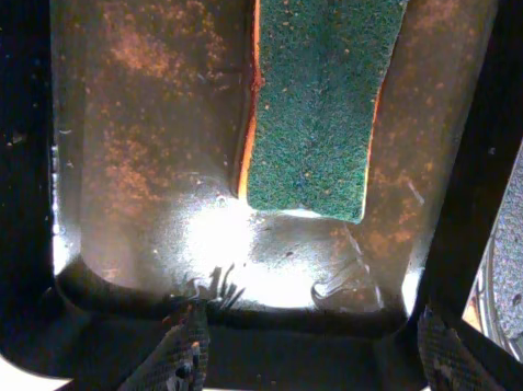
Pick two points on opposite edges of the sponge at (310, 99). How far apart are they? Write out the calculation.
True span ≈ 4.4 cm
Edge pixels: (253, 92), (376, 109)
Span in pixels = √((376 - 253)² + (109 - 92)²) = 124 px
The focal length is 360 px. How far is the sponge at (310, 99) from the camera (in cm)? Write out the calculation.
Depth = focal length · true span / span in pixels = 360 · 4.4 / 124 = 12.8 cm
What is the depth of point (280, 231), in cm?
16.9
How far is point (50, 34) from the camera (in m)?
0.14
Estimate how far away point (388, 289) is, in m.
0.18
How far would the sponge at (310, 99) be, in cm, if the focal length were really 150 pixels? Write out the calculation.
Depth = focal length · true span / span in pixels = 150 · 4.4 / 124 = 5.3 cm
